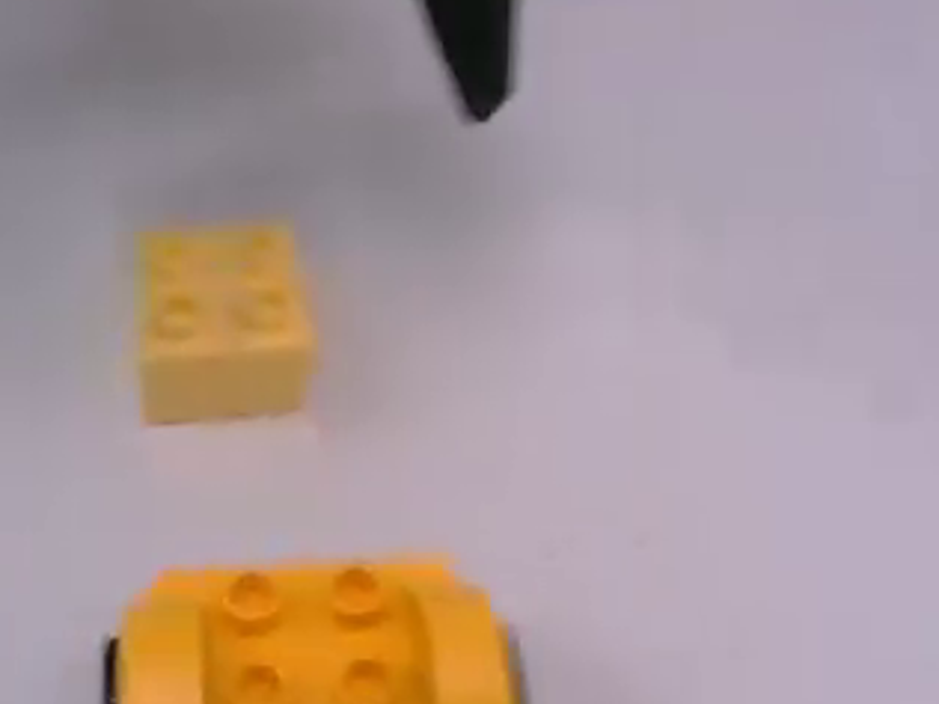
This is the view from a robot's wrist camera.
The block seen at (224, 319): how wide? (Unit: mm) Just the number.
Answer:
33
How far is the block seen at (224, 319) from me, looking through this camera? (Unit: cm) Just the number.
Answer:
22.2
